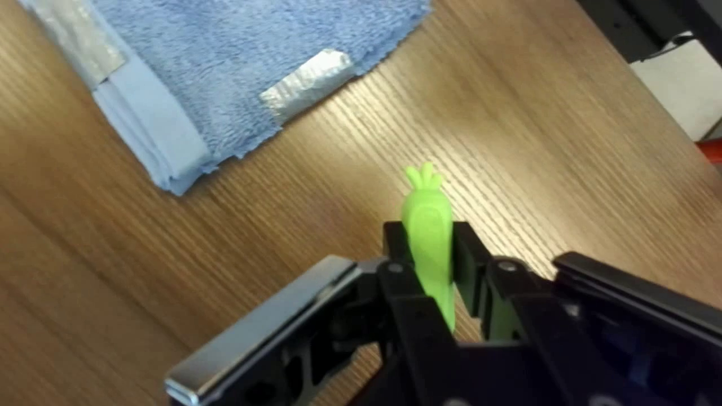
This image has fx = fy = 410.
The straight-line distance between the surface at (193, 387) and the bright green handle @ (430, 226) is ten centimetres.
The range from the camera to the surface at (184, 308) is twenty-three centimetres.
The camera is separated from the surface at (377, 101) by twenty-four centimetres.
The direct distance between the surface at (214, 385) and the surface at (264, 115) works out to fifteen centimetres.
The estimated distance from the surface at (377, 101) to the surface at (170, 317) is seventeen centimetres.
